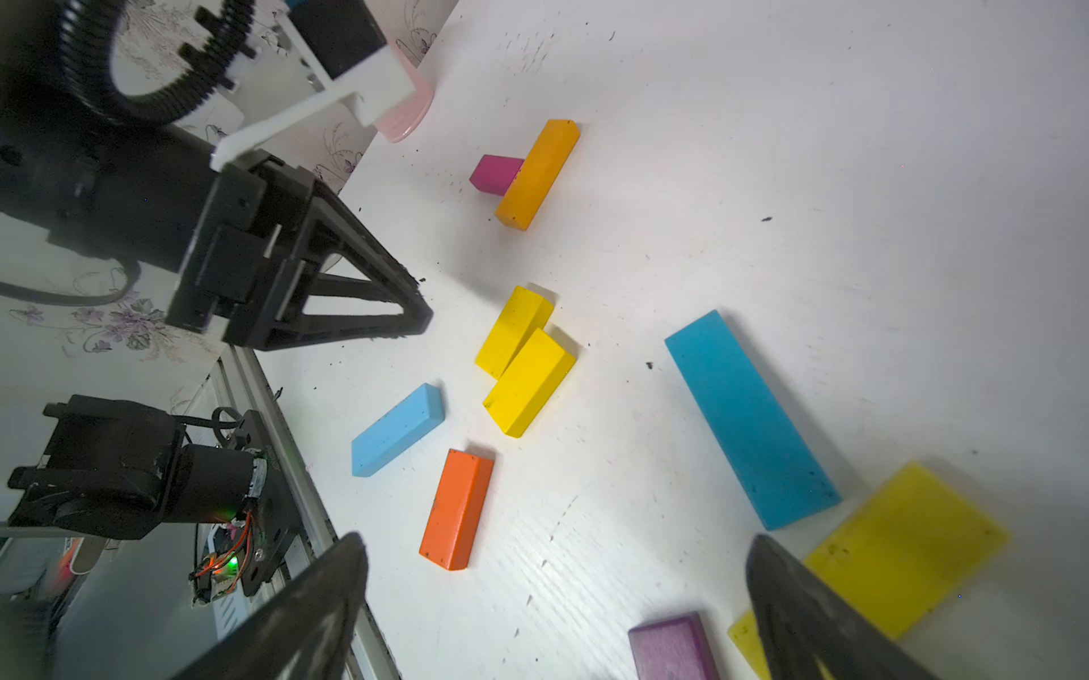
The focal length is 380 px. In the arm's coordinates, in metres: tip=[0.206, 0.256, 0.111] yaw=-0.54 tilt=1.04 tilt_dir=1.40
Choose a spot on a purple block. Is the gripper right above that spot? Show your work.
Purple block: pixel (671, 650)
Spot straight below the gripper: (668, 552)
Error right in the image ≈ 0.001 m
Error up in the image ≈ -0.032 m
Image right, in the arm's axes = (cos(yaw), sin(yaw)) = (cos(-0.54), sin(-0.54)) = (0.858, -0.514)
Image up, in the arm's axes = (-sin(yaw), cos(yaw)) = (0.514, 0.858)
Move = error right × image right + error up × image up = 0.001 × (0.858, -0.514) + (-0.032) × (0.514, 0.858) = (-0.016, -0.028) m
New position = tip + move = (0.206, 0.256) + (-0.016, -0.028) = (0.190, 0.228) m
Distance to move = √((-0.016)² + (-0.028)²) = 0.032 m
Lined up (within 0.02 m)? 0.032 ≥ 0.02, so no
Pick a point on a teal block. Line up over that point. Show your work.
Teal block: pixel (788, 487)
Spot straight below the gripper: (668, 552)
Error right in the image ≈ 0.054 m
Error up in the image ≈ 0.022 m
Image right, in the arm's axes = (cos(yaw), sin(yaw)) = (cos(-0.54), sin(-0.54)) = (0.858, -0.514)
Image up, in the arm's axes = (-sin(yaw), cos(yaw)) = (0.514, 0.858)
Move = error right × image right + error up × image up = 0.054 × (0.858, -0.514) + 0.022 × (0.514, 0.858) = (0.058, -0.009) m
New position = tip + move = (0.206, 0.256) + (0.058, -0.009) = (0.264, 0.247) m
Distance to move = √(0.058² + (-0.009)²) = 0.059 m
Lined up before the move (within 0.02 m)? 0.059 ≥ 0.02, so no
